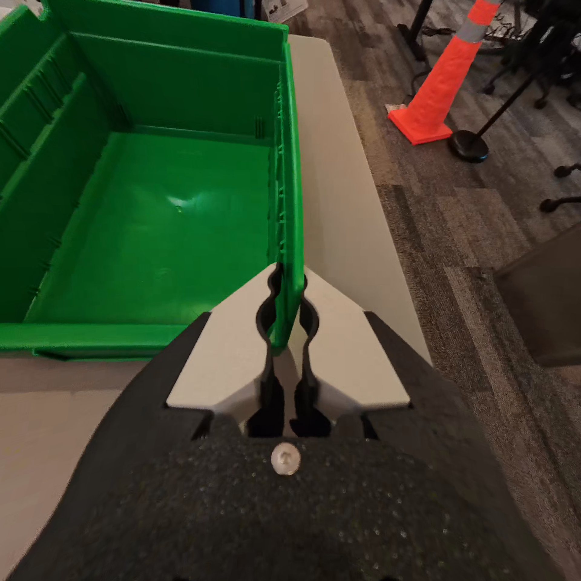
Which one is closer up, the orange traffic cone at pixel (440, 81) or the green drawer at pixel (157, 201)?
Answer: Of the orange traffic cone at pixel (440, 81) and the green drawer at pixel (157, 201), the lower depth value goes to the green drawer.
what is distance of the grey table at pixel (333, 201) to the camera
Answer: Relative to the camera, the grey table at pixel (333, 201) sits at a depth of 27.9 cm.
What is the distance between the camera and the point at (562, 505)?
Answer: Relative to the camera, the point at (562, 505) sits at a depth of 72.6 cm.
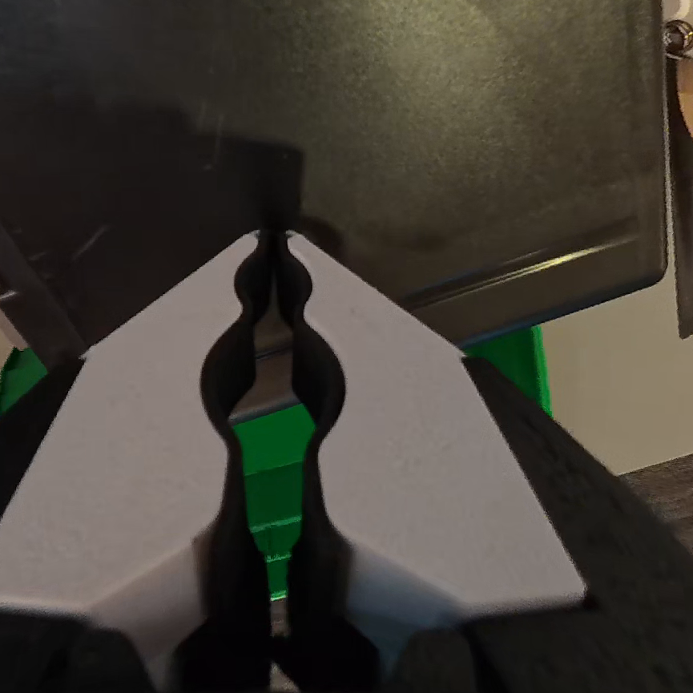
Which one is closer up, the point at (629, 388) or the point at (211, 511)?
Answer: Of the point at (629, 388) and the point at (211, 511), the lower depth value goes to the point at (211, 511).
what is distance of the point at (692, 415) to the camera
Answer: Relative to the camera, the point at (692, 415) sits at a depth of 54.5 cm.
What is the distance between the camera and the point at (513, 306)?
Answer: Relative to the camera, the point at (513, 306) sits at a depth of 17.5 cm.
